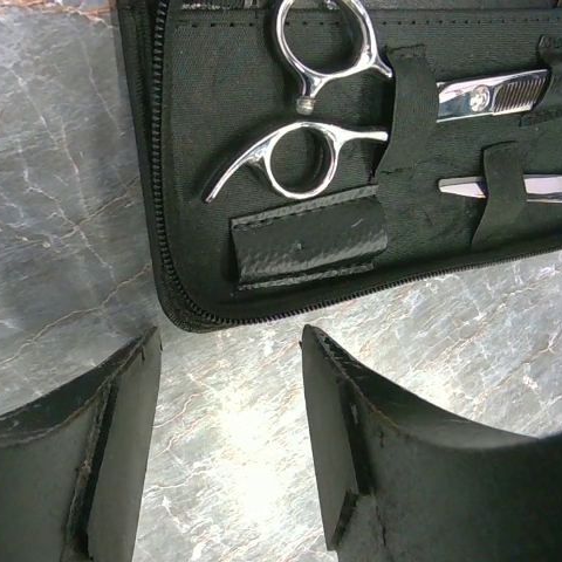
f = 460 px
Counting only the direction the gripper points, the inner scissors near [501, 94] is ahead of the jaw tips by 67 mm.
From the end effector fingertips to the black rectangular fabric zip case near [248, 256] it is 29 mm.
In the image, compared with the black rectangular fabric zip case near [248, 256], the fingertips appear lower.
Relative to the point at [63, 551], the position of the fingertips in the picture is higher.
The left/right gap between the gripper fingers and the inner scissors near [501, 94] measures 92 mm right.
